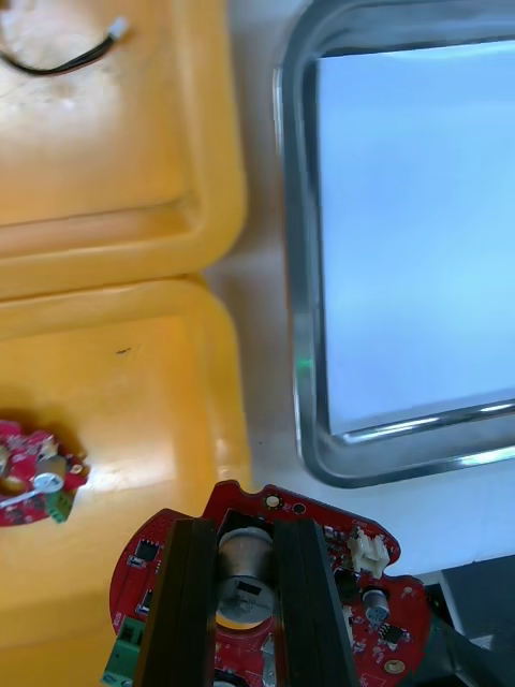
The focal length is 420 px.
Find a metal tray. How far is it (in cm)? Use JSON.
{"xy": [442, 427], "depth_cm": 27.8}
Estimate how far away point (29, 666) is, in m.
0.313
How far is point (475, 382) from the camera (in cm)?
27.9
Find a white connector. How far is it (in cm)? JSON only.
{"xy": [118, 27], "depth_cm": 17.7}
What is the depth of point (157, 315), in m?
0.165
